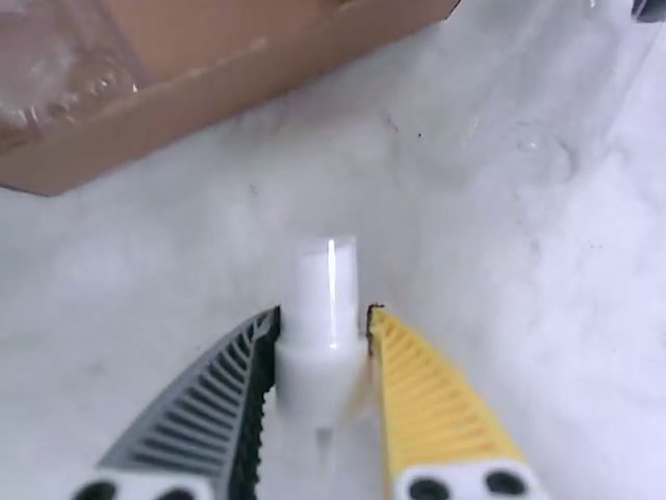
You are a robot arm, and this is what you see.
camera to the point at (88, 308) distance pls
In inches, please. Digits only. 6.3
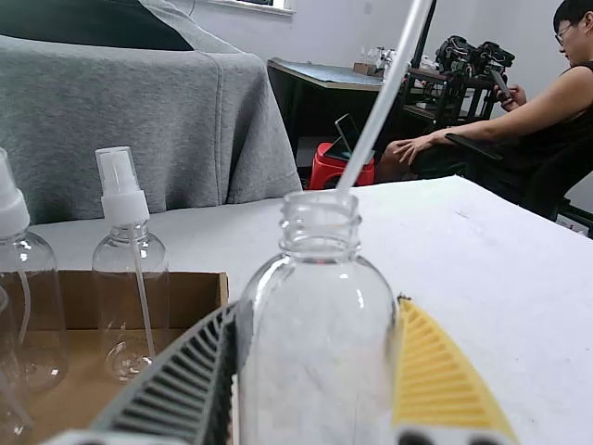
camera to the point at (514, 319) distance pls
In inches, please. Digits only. 14.8
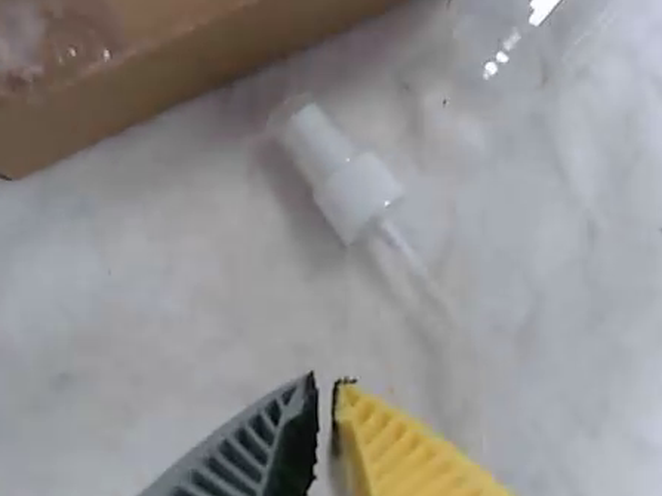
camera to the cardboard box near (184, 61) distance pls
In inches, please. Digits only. 7.0
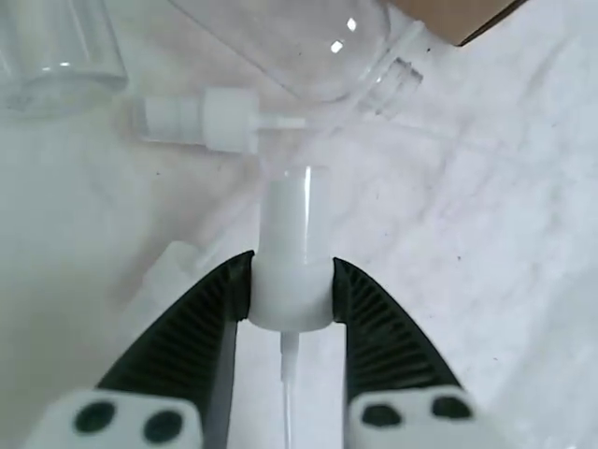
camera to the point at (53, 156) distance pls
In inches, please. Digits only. 6.4
